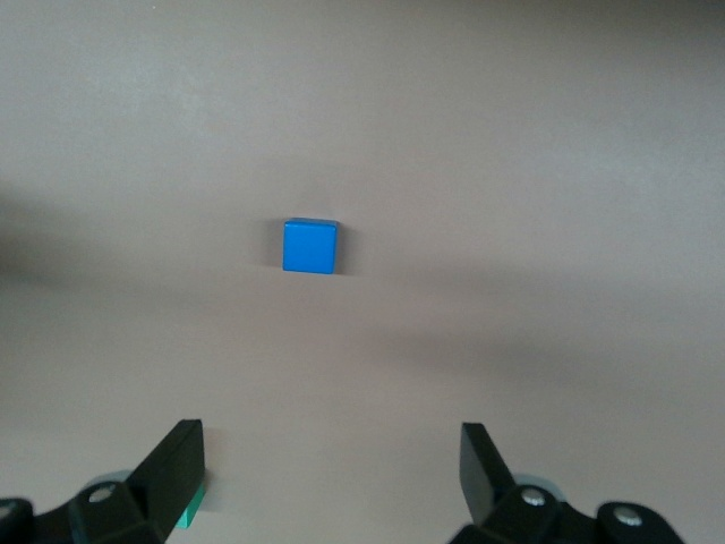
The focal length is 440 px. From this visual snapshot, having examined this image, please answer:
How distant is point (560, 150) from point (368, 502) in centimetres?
47.8

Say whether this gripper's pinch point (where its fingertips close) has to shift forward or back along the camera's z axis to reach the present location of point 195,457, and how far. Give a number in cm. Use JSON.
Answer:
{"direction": "back", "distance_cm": 1.8}

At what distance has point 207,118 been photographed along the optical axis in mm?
450

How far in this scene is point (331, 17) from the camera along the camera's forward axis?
430mm

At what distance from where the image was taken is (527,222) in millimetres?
479

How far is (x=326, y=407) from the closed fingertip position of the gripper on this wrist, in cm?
37.7

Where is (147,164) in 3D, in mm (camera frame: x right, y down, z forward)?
(-230, -115, 460)

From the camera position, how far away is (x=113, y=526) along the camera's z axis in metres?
0.096

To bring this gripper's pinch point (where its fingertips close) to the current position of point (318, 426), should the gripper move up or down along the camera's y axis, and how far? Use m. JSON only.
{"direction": "down", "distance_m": 0.126}

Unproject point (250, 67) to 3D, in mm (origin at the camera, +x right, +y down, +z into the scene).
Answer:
(-116, -208, 440)

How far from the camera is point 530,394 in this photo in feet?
1.720

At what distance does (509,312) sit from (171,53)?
45.1cm

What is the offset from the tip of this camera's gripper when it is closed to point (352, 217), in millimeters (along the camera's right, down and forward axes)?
(-3, -121, 311)

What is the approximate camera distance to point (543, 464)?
21.48 inches

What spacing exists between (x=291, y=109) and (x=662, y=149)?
394mm

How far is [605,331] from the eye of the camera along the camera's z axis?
1.666ft

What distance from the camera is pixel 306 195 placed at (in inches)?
18.46

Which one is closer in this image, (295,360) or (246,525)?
(295,360)

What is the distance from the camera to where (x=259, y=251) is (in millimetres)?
482

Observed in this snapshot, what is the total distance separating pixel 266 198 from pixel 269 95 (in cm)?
10.5

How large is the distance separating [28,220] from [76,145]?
3.95 inches

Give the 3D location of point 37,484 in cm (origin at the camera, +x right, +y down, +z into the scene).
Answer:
(-41.0, 26.4, 54.4)

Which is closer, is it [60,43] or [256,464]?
[60,43]

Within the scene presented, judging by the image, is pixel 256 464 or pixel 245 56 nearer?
pixel 245 56

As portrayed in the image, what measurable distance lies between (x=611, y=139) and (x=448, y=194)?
181 mm
